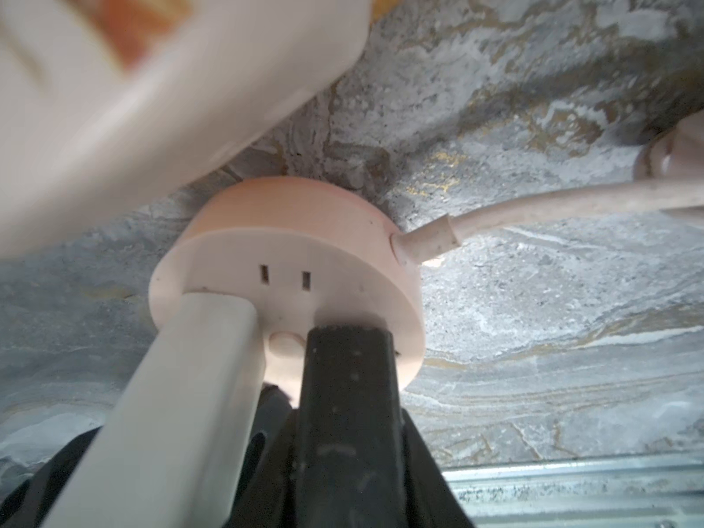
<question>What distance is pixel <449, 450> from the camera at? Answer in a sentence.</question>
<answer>Pixel <449, 450> sits about 19.5 cm away.</answer>
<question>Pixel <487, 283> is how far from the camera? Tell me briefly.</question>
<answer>13.8 cm, roughly.</answer>
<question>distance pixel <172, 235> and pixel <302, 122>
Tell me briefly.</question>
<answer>Best guess: 7.6 cm.</answer>
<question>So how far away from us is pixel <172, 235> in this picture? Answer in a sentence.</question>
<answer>I'd estimate 13.4 cm.</answer>
